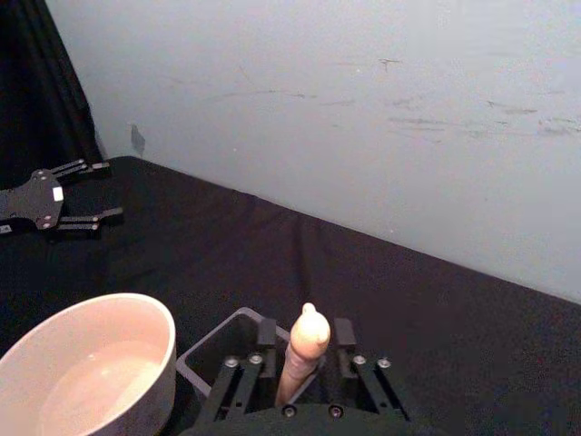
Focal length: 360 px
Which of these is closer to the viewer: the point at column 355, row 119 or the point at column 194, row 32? The point at column 355, row 119
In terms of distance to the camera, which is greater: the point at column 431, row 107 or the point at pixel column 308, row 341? The point at column 431, row 107
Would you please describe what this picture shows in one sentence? A black gripper is around a pale, rounded object near a dark tray and a pinkish bowl on a black cloth, with another robotic gripper at the left and a scuffed grey wall behind.
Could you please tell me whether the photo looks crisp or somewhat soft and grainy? The photo looks somewhat soft and grainy.
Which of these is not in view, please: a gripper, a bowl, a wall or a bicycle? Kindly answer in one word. Bicycle
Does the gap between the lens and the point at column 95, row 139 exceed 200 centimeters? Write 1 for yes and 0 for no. 0
